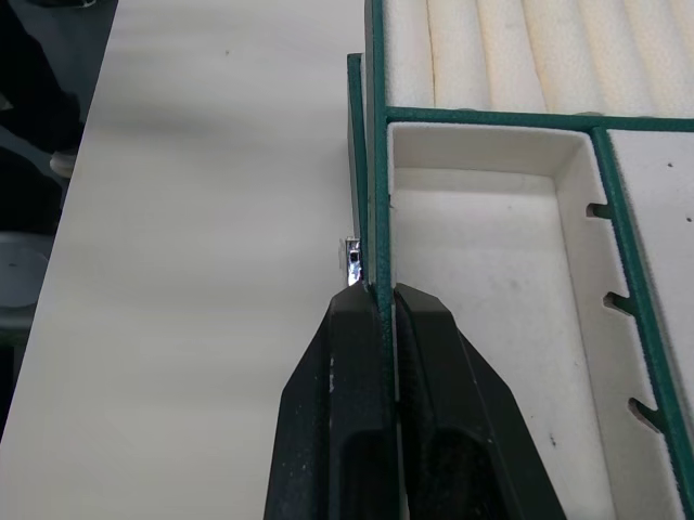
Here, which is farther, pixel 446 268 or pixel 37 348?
pixel 37 348

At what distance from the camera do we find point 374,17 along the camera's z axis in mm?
121

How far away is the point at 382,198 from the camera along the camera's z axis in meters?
0.098

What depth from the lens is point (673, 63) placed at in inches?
4.93

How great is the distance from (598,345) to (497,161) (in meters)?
0.056

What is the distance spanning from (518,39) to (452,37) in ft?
0.069

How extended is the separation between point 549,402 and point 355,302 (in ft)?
0.204

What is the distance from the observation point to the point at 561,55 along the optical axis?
0.411ft

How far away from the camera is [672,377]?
8.8 centimetres

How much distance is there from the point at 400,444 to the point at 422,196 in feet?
0.243

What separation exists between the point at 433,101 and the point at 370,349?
0.254ft

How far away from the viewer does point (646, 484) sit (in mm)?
88

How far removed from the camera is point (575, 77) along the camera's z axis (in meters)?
0.122

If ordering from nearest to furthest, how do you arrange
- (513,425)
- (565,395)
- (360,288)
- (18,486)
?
(513,425), (360,288), (565,395), (18,486)

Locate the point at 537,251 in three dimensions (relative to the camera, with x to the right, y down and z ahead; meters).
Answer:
(0.054, -0.002, 0.120)

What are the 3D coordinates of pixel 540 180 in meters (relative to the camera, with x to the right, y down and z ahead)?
(0.059, -0.024, 0.127)

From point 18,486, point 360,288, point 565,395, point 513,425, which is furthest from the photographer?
point 18,486

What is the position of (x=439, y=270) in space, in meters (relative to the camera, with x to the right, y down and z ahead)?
(0.026, 0.003, 0.117)

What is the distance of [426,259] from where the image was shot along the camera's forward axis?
11.8 centimetres

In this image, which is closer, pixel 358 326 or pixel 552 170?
pixel 358 326

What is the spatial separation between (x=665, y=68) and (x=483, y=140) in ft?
0.210

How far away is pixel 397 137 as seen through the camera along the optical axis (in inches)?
4.39

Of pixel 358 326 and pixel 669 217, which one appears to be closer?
pixel 358 326
